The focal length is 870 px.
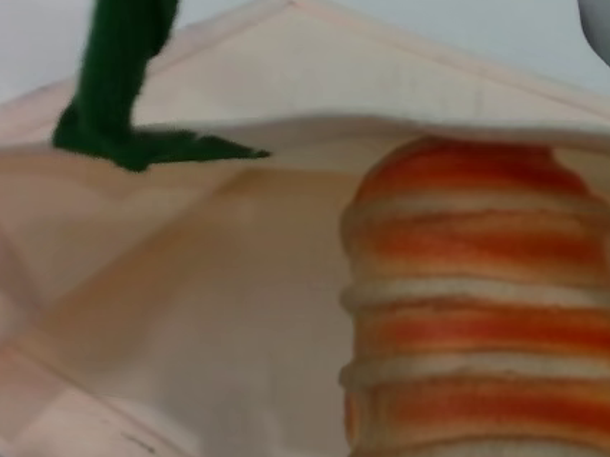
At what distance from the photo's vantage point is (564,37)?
452mm

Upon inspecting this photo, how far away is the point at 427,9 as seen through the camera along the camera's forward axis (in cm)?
46.2

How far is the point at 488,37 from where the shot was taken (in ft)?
1.48

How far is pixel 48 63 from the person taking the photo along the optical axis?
1.407 ft

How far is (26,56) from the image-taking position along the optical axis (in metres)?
0.43

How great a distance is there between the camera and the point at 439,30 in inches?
17.80

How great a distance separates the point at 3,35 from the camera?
440 mm

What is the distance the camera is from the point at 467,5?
0.47 m
